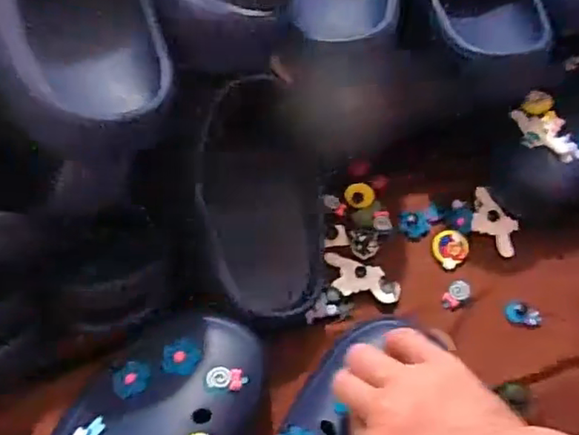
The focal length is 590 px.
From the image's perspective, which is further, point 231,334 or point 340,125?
point 340,125

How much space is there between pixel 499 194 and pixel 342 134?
0.145 metres

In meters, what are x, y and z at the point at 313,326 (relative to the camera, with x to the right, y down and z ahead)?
(0.018, 0.083, 0.451)

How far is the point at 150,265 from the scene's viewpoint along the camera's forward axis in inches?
15.96

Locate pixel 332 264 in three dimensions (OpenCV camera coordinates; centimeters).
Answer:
(3.5, 3.8, 47.3)

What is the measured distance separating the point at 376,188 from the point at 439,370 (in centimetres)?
25.2

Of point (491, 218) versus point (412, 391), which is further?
point (491, 218)

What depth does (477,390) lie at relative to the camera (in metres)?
0.290

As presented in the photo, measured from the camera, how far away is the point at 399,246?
497 mm

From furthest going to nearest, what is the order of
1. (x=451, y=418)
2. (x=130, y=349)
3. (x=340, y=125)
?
(x=340, y=125)
(x=130, y=349)
(x=451, y=418)

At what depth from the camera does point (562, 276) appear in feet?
1.562

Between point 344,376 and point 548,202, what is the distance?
27.3 centimetres

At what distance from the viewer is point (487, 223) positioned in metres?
0.503

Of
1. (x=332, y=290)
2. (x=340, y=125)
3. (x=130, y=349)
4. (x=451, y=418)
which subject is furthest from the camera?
(x=340, y=125)

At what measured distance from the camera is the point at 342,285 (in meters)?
0.465

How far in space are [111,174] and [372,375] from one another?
212 mm

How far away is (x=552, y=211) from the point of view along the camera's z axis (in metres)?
0.490

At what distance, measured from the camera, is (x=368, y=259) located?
48.5 centimetres

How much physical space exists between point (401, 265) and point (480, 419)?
0.217 meters

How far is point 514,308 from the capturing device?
1.513 feet

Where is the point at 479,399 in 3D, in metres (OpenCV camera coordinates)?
(0.092, 0.088, 0.285)

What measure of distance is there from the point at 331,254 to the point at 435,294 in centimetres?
9.0
